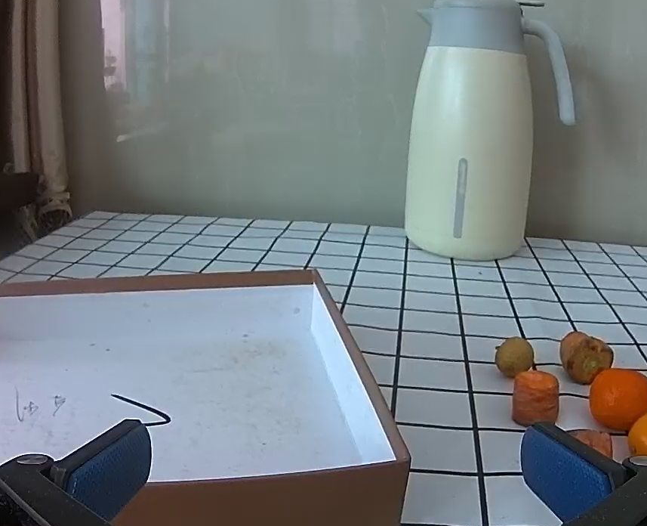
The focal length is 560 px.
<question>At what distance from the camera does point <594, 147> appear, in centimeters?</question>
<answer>64.3 centimeters.</answer>
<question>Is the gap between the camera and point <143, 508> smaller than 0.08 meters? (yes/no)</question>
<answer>No.</answer>
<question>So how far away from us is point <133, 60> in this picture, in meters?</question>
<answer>0.709 meters.</answer>
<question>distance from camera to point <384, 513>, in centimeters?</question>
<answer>21.3 centimeters.</answer>
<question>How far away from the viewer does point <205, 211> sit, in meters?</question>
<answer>0.755 meters.</answer>
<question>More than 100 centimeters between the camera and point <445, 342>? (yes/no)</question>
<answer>No.</answer>
